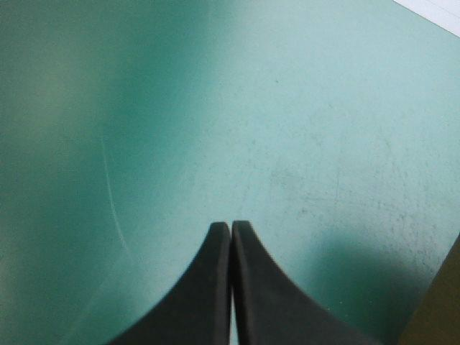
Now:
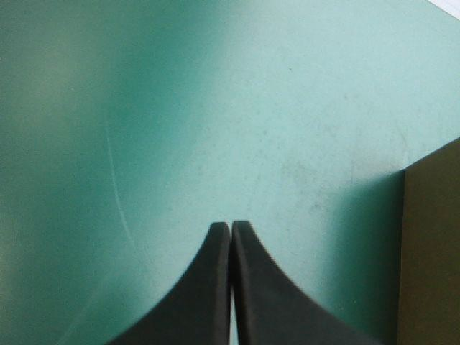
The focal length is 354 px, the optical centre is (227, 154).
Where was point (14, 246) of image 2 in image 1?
[16, 256]
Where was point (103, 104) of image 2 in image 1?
[98, 120]
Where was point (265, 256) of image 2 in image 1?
on the gripper
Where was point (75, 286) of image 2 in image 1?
[73, 293]
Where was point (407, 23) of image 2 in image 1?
[390, 34]
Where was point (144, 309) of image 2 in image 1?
[139, 313]
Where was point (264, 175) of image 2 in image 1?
[253, 183]
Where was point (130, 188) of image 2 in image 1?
[125, 199]
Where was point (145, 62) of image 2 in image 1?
[138, 79]
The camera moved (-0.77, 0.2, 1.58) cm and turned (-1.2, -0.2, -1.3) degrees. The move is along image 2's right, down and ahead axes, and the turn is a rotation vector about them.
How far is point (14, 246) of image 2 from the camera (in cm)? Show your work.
Same point in image 1: (16, 256)
Lens distortion: small
Corrected for the turn = (16, 256) rotated by (1.2, 0.2, 1.3) degrees = (17, 243)
Shift in x = 17 − 14 = 3 px, too small to triangulate
Depth by eye ≈ 22.4 cm
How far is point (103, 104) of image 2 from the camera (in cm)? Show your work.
Same point in image 1: (98, 120)
Lens distortion: small
Corrected for the turn = (98, 120) rotated by (1.2, 0.2, 1.3) degrees = (100, 110)
Shift in y = 110 − 104 = 6 px, too small to triangulate
Depth by eye ≈ 28.1 cm
